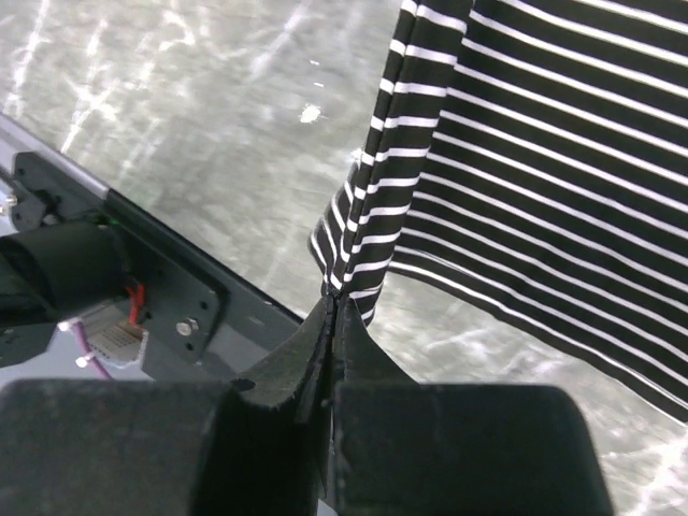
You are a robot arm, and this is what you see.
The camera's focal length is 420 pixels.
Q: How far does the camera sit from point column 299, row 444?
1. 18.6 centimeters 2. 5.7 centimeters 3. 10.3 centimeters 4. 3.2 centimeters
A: 2. 5.7 centimeters
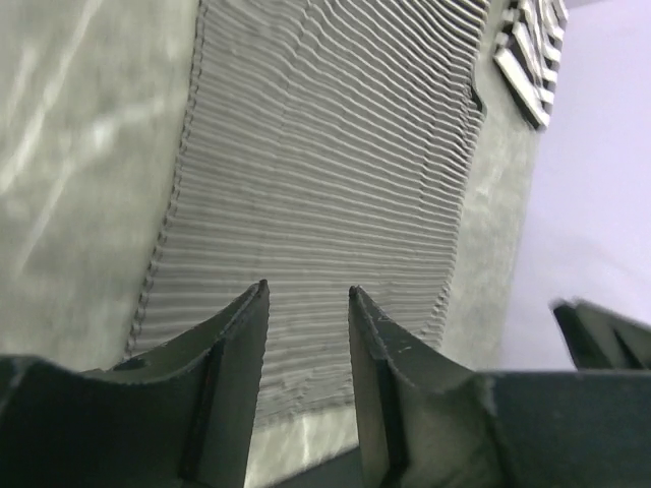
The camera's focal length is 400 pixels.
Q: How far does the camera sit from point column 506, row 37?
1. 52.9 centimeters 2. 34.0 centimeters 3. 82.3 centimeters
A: 1. 52.9 centimeters
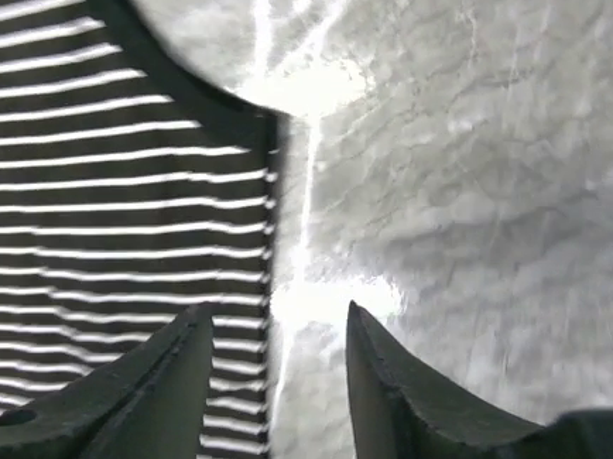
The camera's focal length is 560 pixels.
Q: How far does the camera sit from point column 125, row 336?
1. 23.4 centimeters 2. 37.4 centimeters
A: 1. 23.4 centimeters
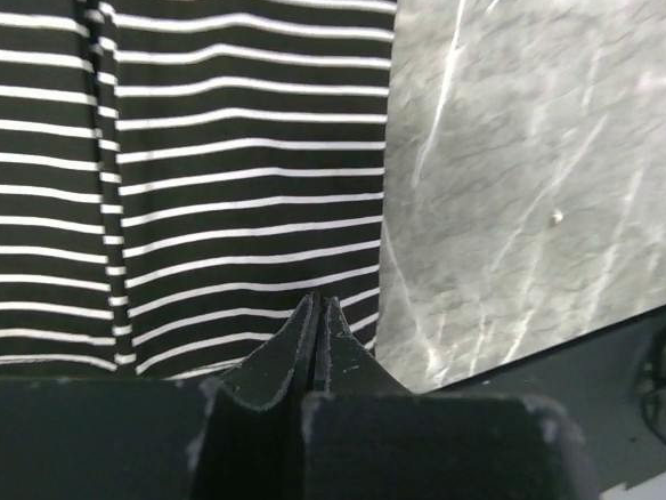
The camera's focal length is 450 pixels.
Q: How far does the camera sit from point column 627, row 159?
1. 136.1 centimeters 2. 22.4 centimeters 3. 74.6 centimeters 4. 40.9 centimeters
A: 2. 22.4 centimeters
